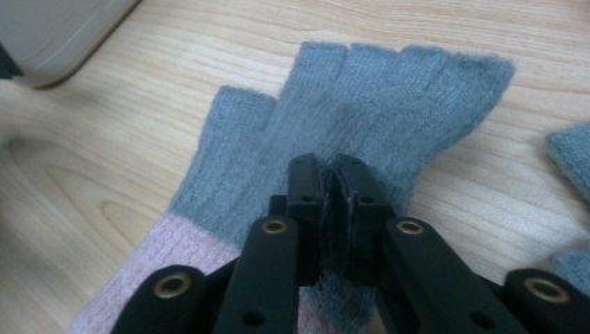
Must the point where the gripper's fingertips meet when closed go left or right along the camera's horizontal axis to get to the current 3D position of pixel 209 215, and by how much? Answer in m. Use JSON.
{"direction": "left", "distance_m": 0.037}

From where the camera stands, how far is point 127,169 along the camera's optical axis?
149 mm

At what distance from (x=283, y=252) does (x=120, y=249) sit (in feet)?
0.34

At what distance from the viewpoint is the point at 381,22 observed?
153 mm

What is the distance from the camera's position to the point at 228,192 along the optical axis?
0.335 feet

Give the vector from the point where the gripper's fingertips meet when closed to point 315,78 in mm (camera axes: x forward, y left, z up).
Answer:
(14, 0, 43)

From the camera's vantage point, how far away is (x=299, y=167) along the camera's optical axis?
92 mm

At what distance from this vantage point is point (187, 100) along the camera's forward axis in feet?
0.53

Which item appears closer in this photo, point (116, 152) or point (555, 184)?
point (555, 184)

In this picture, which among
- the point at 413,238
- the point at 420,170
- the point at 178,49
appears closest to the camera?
the point at 413,238

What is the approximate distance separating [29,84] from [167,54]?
0.290 feet

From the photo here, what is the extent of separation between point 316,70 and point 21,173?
0.554 feet

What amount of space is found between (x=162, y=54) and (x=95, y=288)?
0.13m

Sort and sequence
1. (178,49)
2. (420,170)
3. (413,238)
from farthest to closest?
1. (178,49)
2. (420,170)
3. (413,238)

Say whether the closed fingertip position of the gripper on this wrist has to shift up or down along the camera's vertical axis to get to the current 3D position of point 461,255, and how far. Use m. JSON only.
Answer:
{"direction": "down", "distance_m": 0.023}

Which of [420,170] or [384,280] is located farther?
[420,170]

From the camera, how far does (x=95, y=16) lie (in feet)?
0.61

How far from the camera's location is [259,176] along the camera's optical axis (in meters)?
0.10

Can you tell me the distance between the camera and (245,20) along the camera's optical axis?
177mm

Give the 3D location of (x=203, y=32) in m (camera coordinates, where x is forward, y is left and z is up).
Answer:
(0.181, 0.054, 0.080)

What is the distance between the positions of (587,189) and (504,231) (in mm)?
27

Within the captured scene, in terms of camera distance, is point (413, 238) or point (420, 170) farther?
point (420, 170)

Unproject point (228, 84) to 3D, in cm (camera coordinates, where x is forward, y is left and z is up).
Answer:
(15.8, 3.4, 4.3)

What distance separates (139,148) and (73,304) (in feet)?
0.24

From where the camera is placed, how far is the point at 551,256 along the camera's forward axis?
0.313ft

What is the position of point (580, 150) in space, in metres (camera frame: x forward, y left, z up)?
(0.085, -0.081, 0.004)

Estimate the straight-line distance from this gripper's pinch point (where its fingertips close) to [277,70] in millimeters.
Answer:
72
